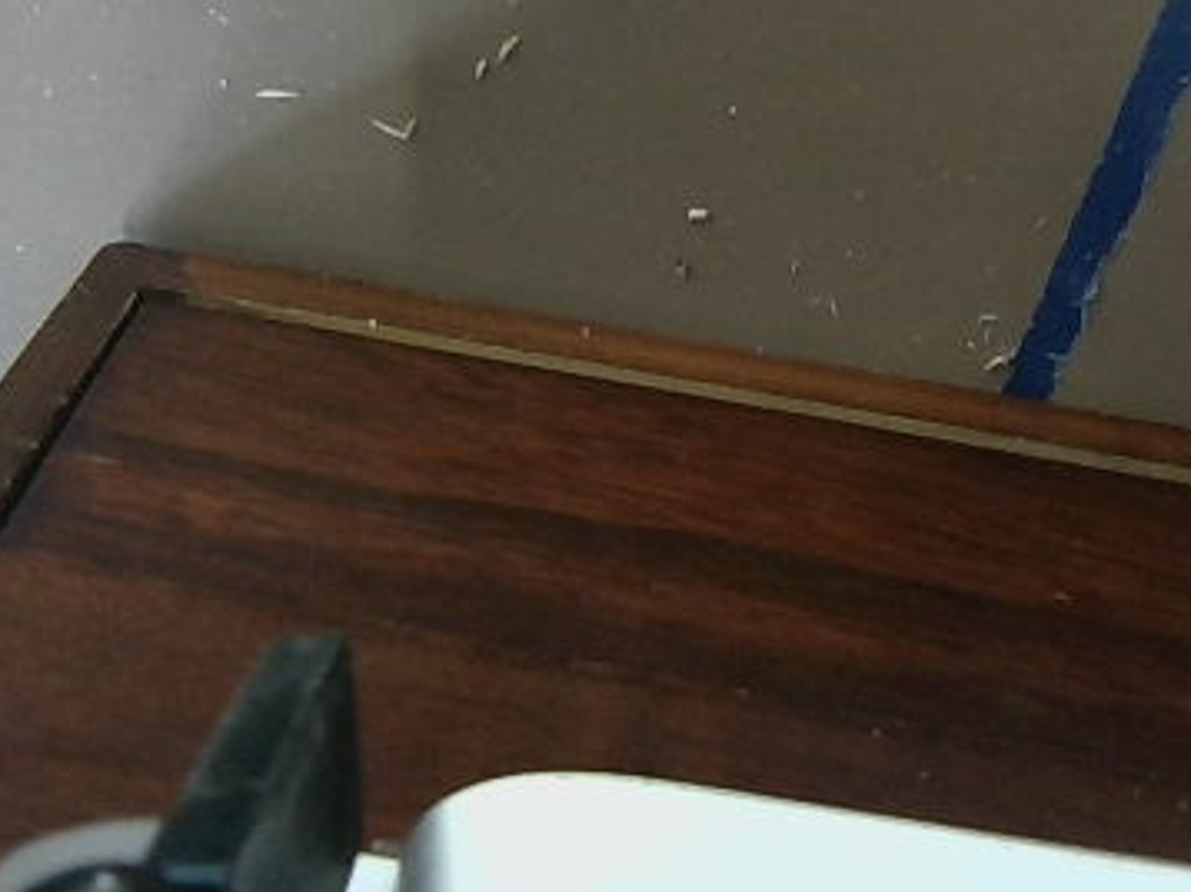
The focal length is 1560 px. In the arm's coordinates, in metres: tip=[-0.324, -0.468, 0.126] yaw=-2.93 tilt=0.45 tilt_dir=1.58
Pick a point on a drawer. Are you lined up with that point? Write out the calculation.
Drawer: at (716, 570)
Where the gripper would land: (863, 28)
Gap right in the image ≈ -0.021 m
Gap up in the image ≈ -0.076 m
Image right, in the arm's axes = (cos(yaw), sin(yaw)) = (cos(-2.93), sin(-2.93)) = (-0.978, -0.210)
Image up, in the arm's axes = (-sin(yaw), cos(yaw)) = (0.210, -0.978)
Move = gap right × image right + gap up × image up = -0.021 × (-0.978, -0.210) + (-0.076) × (0.210, -0.978) = (0.005, 0.079) m
Target = tip + move = (-0.324, -0.468) + (0.005, 0.079) = (-0.319, -0.389) m
Distance to move = √(0.005² + 0.079²) = 0.079 m
Lined up (within 0.02 m)? 0.079 ≥ 0.02, so no
